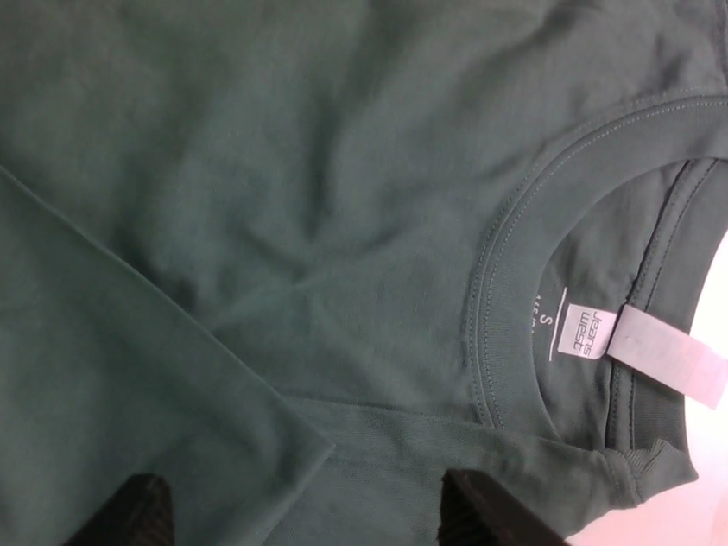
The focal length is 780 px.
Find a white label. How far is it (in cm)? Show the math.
Pixel: (585, 333)
Edge pixels: (580, 357), (591, 307)
Size in the image = √((591 − 580)² + (357 − 307)²) = 51 px
Real size ≈ 2.0 cm
Depth = focal length × real size / size in the image = 780 × 2.0 / 51 = 30.6 cm
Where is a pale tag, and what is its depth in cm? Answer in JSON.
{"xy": [667, 359], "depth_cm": 31.0}
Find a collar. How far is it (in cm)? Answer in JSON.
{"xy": [505, 276], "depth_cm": 31.0}
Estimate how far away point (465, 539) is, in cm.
10.4
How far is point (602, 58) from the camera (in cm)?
31.5
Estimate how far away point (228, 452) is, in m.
0.291
